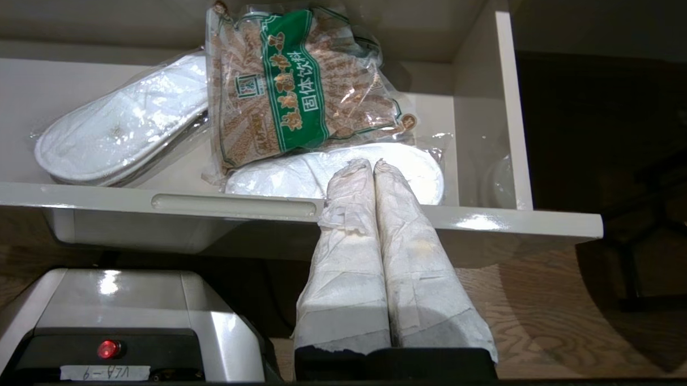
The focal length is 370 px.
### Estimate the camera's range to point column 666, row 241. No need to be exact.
98 cm

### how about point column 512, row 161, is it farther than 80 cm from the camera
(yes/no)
no

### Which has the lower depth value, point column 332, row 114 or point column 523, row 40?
point column 332, row 114

